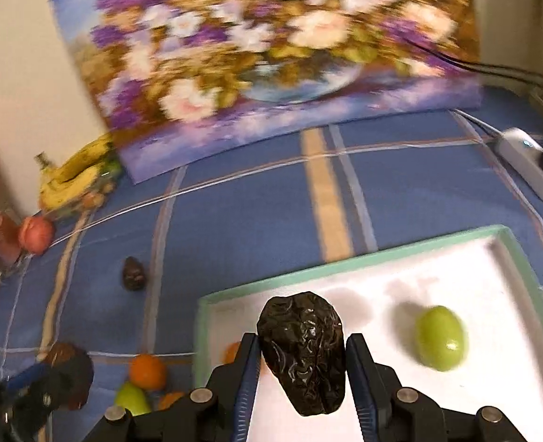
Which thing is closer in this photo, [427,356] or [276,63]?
[427,356]

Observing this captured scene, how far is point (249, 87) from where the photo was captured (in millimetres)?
361

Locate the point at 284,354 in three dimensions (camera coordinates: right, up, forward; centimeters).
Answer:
(0.4, -4.8, 9.6)

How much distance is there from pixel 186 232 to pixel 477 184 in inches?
13.42

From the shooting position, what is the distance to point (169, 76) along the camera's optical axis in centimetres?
34.7

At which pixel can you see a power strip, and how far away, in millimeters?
(534, 165), 225 millimeters

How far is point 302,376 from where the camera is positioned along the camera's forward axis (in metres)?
0.092

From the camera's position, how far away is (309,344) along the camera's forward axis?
9.5cm

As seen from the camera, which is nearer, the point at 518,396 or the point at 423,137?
the point at 518,396

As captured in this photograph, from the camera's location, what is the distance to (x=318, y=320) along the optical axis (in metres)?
0.099

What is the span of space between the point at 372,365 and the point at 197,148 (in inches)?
15.66

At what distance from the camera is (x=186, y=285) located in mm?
286

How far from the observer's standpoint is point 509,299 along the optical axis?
0.177 m

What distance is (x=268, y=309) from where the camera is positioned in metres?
0.109

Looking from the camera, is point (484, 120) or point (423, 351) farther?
point (484, 120)

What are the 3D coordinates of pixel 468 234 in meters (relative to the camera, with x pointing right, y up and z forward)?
(0.166, -0.006, 0.203)

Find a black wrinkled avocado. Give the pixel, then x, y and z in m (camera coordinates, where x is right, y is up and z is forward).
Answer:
[304, 351], at (0.011, -0.046, 0.094)

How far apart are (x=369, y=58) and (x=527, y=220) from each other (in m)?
0.275

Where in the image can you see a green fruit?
(440, 337)

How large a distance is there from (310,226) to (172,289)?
0.521 ft

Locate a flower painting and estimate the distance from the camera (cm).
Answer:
(283, 42), 32.2 cm
